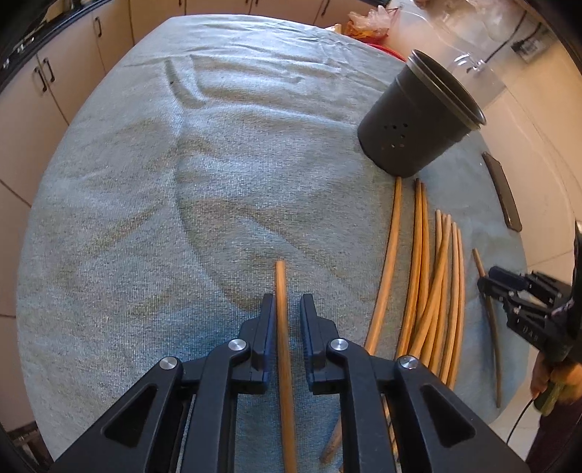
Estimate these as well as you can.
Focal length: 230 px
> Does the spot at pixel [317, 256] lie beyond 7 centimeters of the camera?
Yes.
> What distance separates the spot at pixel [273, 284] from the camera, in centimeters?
About 13.0 centimeters.
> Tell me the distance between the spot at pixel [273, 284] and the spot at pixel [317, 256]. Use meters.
About 0.035 meters.
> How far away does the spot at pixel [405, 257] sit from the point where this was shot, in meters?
About 0.164 meters.
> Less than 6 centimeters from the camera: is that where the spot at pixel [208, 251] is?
No.
